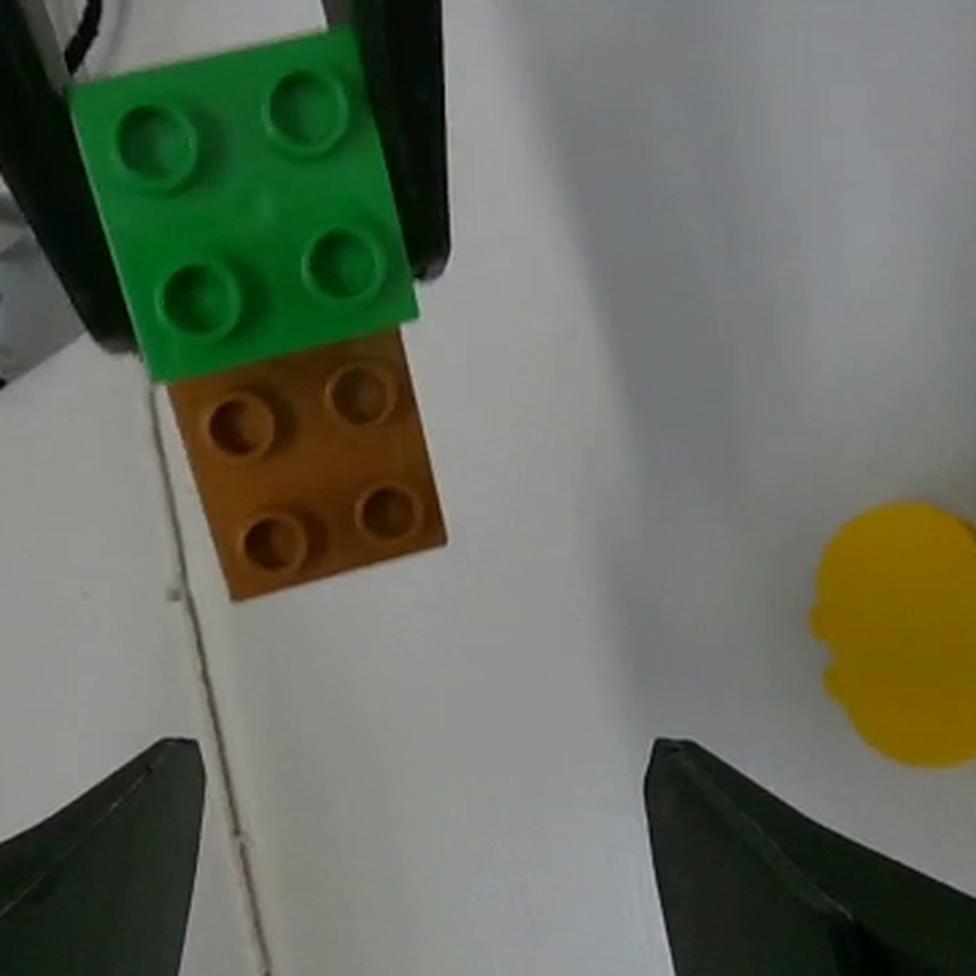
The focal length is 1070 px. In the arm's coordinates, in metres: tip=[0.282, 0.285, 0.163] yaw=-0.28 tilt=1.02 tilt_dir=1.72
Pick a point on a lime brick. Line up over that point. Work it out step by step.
Lime brick: pixel (235, 163)
Spot straight below the gripper: (785, 704)
Error right in the picture: about 0.006 m, after correcting for the viewing angle (in raw pixels, the point is left of the landing spot)
Error up in the picture: about 0.068 m
Picture right, in the arm's axes = (cos(yaw), sin(yaw)) = (cos(-0.28), sin(-0.28)) = (0.961, -0.276)
Picture up, in the arm's axes = (-sin(yaw), cos(yaw)) = (0.276, 0.961)
Move = error right * picture right + error up * picture up = 0.006 * (0.961, -0.276) + 0.068 * (0.276, 0.961) = (0.025, 0.064) m
Target = tip + move = (0.282, 0.285) + (0.025, 0.064) = (0.307, 0.349) m
Distance to move = sqrt(0.025^2 + 0.064^2) = 0.069 m
Lined up before the move (within 0.02 m)? 0.069 >= 0.02, so no
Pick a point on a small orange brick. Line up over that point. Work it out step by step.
Small orange brick: pixel (306, 451)
Spot straight below the gripper: (785, 704)
Error right in the picture: about -0.002 m
Error up in the picture: about 0.042 m
Picture right, in the arm's axes = (cos(yaw), sin(yaw)) = (cos(-0.28), sin(-0.28)) = (0.961, -0.276)
Picture up, in the arm's axes = (-sin(yaw), cos(yaw)) = (0.276, 0.961)
Move = error right * picture right + error up * picture up = -0.002 * (0.961, -0.276) + 0.042 * (0.276, 0.961) = (0.010, 0.041) m
Target = tip + move = (0.282, 0.285) + (0.010, 0.041) = (0.292, 0.326) m
Distance to move = sqrt(0.010^2 + 0.041^2) = 0.042 m
Lined up before the move (within 0.02 m)? 0.042 >= 0.02, so no
